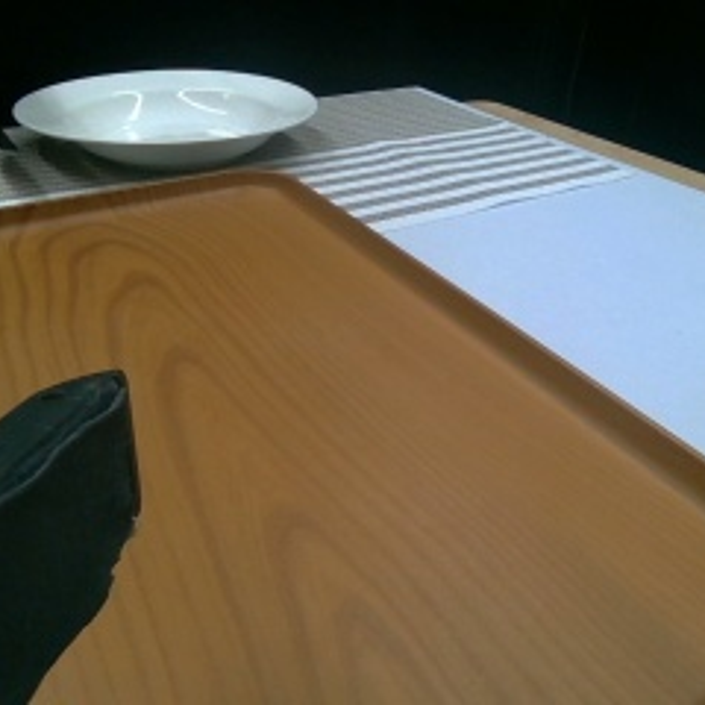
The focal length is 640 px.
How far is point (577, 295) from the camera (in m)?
0.328
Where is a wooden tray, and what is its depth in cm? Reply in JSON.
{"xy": [433, 536], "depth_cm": 19.1}
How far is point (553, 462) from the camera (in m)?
0.219
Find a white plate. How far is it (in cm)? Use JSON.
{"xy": [151, 118], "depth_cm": 51.1}
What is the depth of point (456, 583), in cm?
17.7
